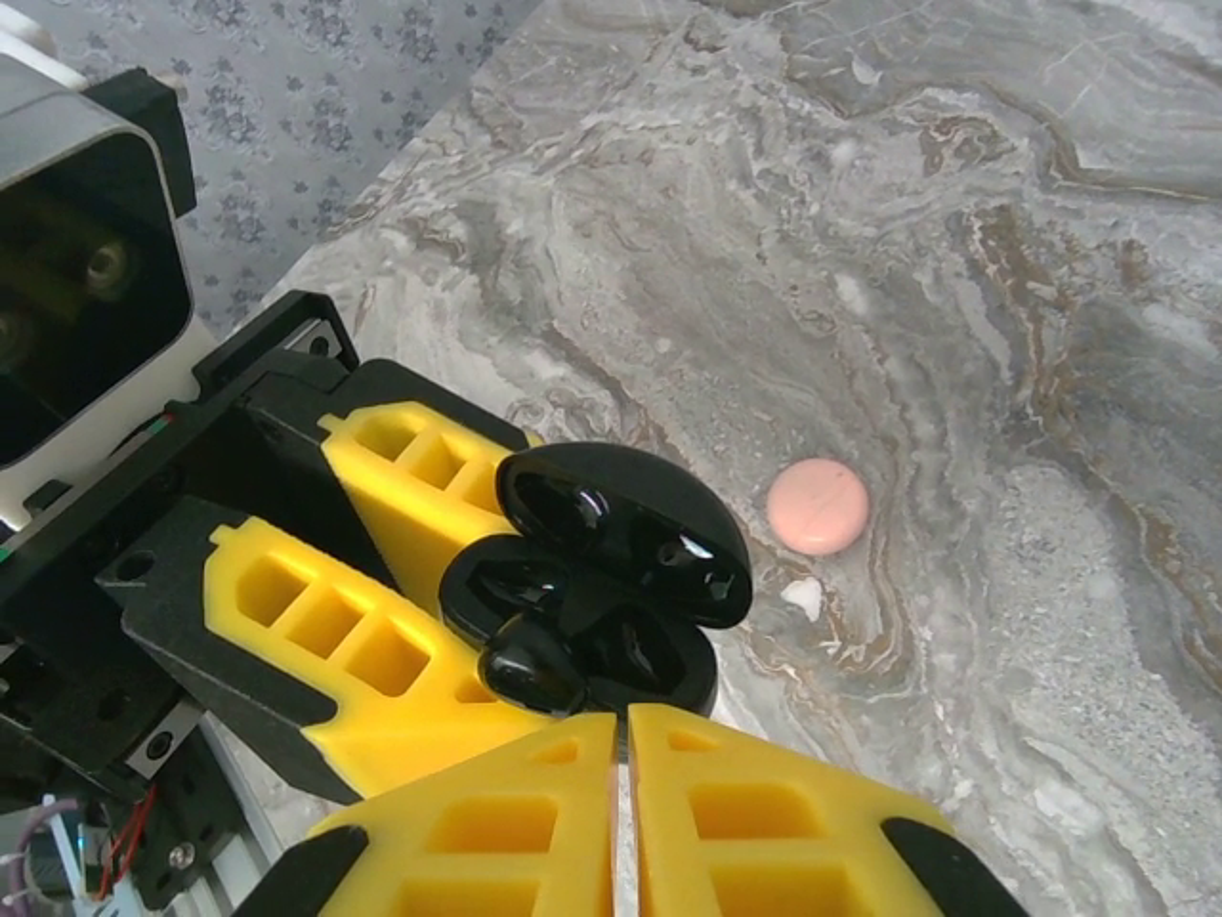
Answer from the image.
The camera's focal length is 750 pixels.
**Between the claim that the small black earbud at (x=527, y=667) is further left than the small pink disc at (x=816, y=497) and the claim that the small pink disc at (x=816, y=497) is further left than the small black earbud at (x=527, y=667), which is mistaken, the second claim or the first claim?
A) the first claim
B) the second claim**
B) the second claim

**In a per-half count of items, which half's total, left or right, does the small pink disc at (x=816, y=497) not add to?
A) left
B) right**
A) left

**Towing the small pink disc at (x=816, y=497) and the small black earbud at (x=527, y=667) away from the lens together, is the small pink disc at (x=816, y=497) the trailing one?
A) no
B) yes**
A) no

